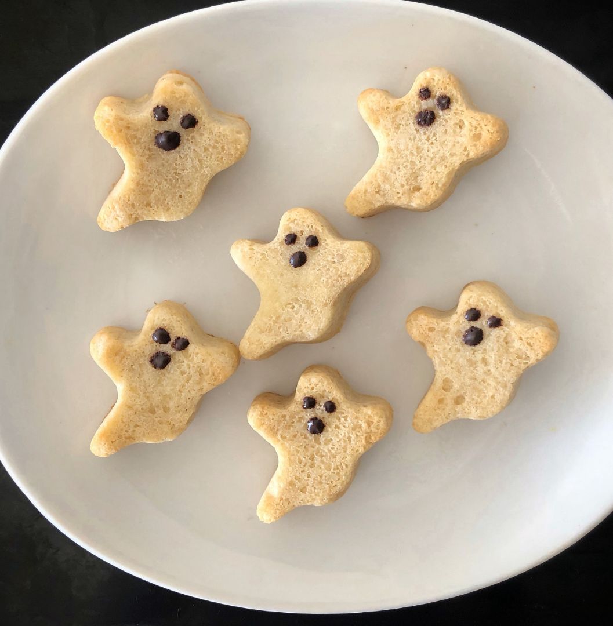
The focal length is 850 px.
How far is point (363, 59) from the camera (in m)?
0.295
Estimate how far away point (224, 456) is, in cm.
31.1
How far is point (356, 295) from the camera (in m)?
0.306
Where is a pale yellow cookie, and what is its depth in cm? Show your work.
Location: (423, 144)
Endpoints: (351, 213), (469, 99)
Size in pixels = sqrt((469 - 351)^2 + (213 - 99)^2) = 164 px
Physical size ≈ 5.6 cm
Distance from the camera = focal length * physical size / size in pixels = 850 * 5.6 / 164 = 29.0 cm
